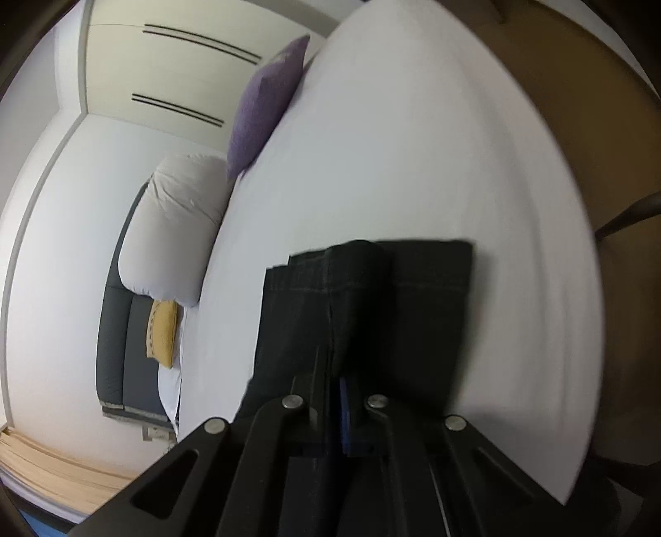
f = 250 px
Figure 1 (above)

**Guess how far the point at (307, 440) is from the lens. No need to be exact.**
~6 cm

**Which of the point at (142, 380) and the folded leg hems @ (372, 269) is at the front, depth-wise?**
the folded leg hems @ (372, 269)

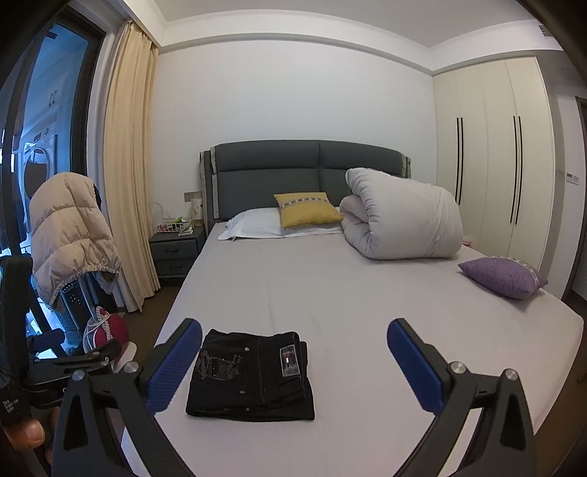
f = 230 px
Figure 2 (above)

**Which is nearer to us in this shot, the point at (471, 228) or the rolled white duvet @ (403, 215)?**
the rolled white duvet @ (403, 215)

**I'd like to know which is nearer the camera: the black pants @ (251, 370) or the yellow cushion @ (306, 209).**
the black pants

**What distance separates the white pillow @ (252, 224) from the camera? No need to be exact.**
~144 cm

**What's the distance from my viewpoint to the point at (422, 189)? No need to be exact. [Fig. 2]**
~97 cm

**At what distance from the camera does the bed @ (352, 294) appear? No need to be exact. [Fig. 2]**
~76 cm

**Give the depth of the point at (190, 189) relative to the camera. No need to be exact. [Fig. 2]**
~173 cm

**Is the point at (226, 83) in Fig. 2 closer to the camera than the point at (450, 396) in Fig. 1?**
no

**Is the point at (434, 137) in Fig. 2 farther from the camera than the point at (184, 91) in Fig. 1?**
yes

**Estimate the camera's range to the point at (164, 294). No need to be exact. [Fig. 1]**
~78 cm

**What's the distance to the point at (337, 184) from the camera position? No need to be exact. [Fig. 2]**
~186 cm

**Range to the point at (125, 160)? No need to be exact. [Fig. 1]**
~146 cm

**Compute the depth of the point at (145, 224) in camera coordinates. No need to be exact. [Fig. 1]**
~73 cm

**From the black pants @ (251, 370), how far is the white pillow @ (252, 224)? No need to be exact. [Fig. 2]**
~113 cm

